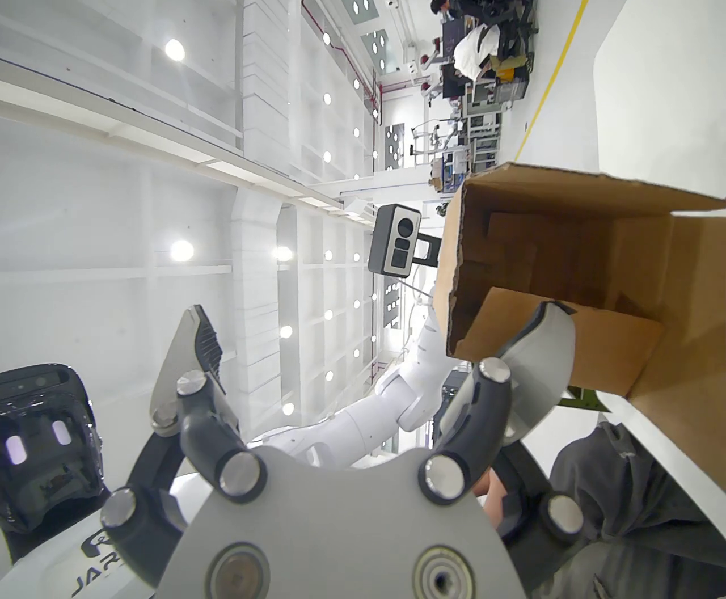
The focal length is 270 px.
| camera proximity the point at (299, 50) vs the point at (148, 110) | the point at (148, 110) |
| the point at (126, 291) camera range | 3.67 m |
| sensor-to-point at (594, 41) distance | 1.38 m |
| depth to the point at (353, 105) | 6.48 m |
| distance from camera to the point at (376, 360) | 7.13 m |
